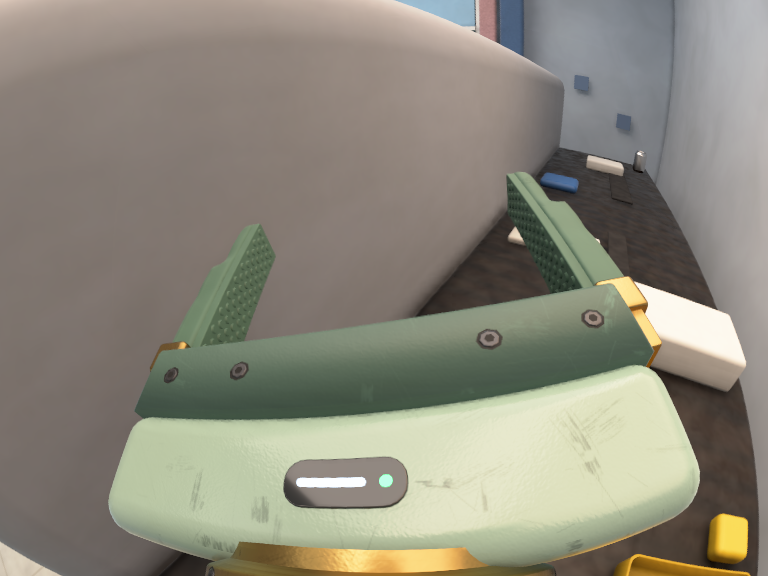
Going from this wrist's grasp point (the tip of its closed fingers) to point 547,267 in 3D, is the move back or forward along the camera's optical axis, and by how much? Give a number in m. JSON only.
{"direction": "back", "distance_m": 0.045}

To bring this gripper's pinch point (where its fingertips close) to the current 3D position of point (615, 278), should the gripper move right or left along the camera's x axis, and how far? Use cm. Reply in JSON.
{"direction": "right", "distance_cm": 6.1}

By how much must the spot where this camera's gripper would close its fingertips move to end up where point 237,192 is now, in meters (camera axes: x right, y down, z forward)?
(-0.095, -0.031, 0.058)

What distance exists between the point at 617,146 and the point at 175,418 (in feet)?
9.478

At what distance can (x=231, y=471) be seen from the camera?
49mm

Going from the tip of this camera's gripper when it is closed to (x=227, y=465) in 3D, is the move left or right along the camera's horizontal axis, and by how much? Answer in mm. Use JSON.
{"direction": "left", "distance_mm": 26}

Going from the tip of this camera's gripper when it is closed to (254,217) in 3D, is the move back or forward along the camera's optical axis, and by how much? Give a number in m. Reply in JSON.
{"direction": "forward", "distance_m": 0.077}

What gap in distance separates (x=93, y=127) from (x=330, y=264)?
229 mm

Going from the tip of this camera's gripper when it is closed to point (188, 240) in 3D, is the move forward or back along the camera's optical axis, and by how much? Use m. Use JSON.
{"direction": "forward", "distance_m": 0.037}

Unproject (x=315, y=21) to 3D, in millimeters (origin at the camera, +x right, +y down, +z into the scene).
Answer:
(-53, -207, 210)

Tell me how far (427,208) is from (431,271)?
0.112 m

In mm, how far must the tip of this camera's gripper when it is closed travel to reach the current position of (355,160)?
176

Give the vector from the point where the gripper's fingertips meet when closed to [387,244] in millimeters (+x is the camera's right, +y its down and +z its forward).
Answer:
(5, -18, 245)

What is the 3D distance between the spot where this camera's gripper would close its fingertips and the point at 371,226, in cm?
20.9

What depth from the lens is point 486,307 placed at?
66 millimetres

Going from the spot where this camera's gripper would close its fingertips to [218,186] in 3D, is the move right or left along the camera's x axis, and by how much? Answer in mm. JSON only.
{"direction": "left", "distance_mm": 103}

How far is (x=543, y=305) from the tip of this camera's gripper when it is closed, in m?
0.099

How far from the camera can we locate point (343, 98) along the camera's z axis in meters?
0.261

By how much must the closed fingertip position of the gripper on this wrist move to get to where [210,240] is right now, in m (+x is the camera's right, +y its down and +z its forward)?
(-0.110, 0.002, 0.052)

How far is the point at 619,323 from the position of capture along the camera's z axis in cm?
5.4
